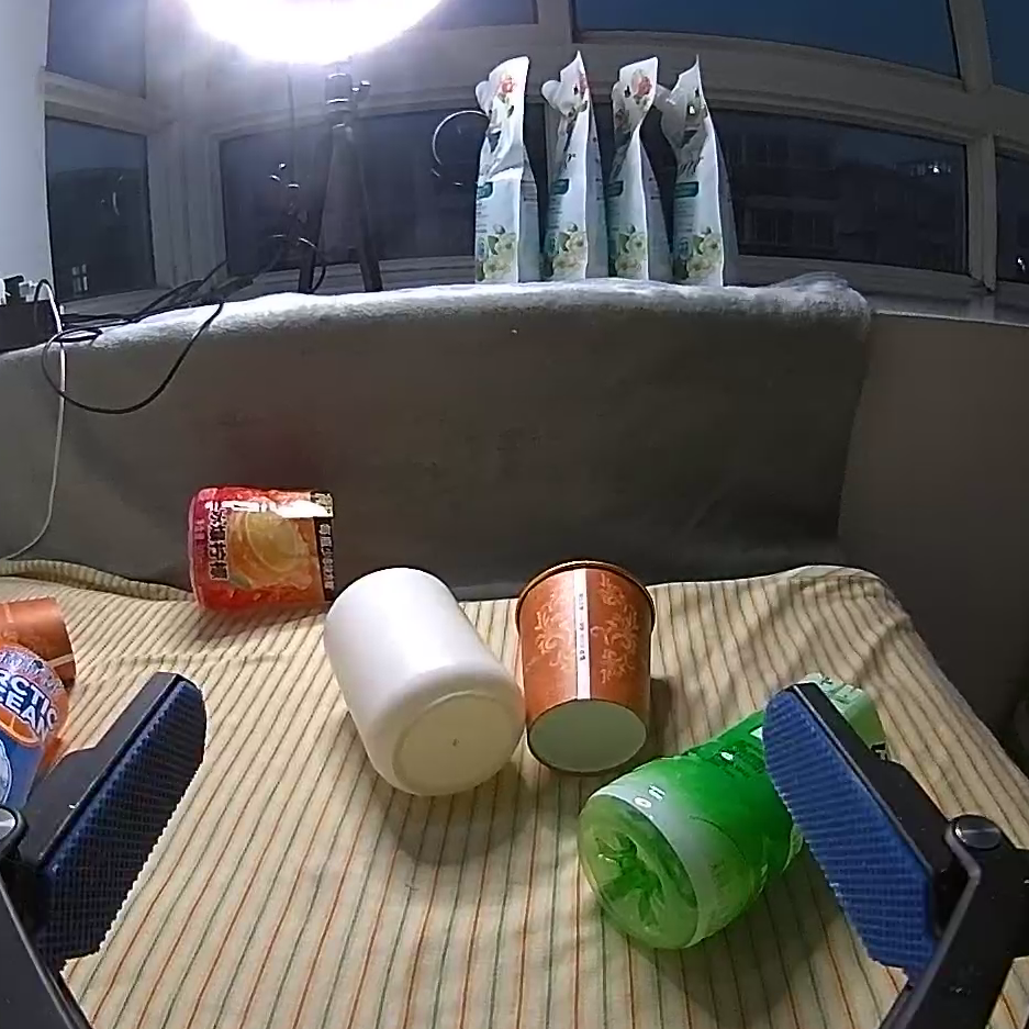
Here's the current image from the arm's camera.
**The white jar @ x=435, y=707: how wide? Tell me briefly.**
Around 6.4 cm across.

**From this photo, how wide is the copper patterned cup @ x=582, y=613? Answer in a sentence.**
I'd put it at 5.7 cm.

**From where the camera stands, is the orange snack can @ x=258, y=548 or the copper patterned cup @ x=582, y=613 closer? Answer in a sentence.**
The closer one is the copper patterned cup.

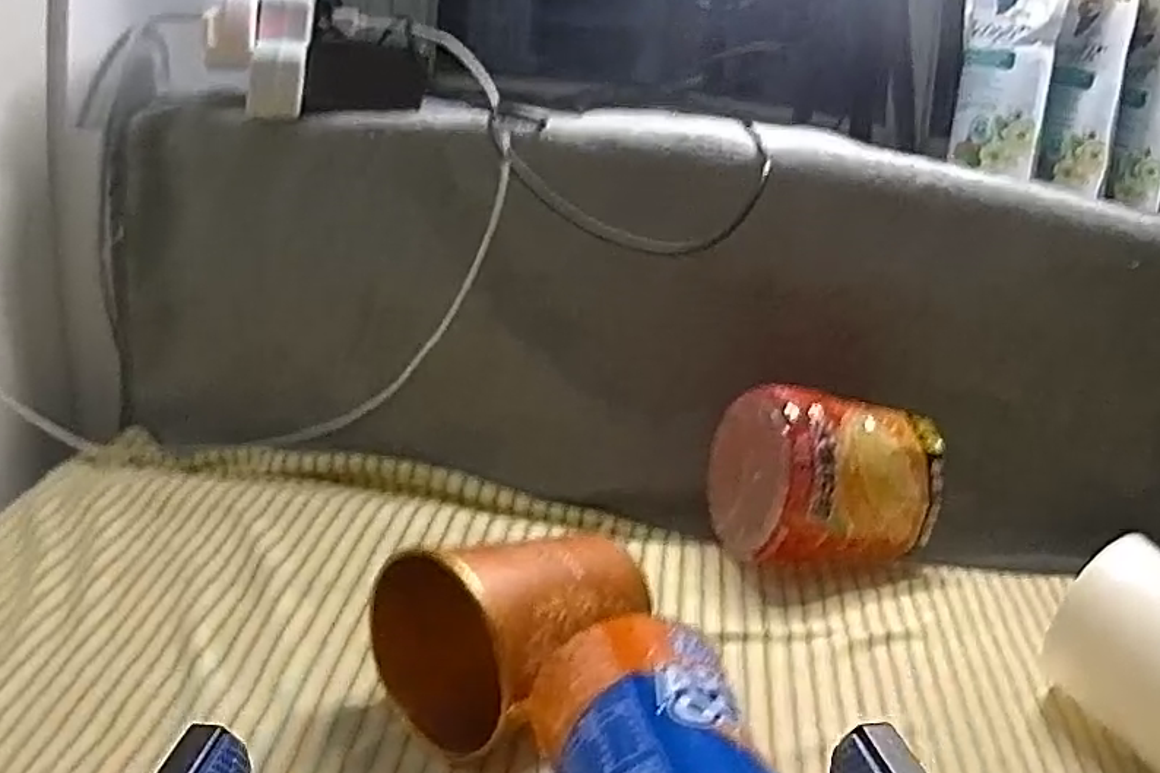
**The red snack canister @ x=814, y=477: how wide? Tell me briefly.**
Around 7.8 cm across.

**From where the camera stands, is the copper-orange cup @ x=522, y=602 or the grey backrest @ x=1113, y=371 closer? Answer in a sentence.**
The closer one is the copper-orange cup.

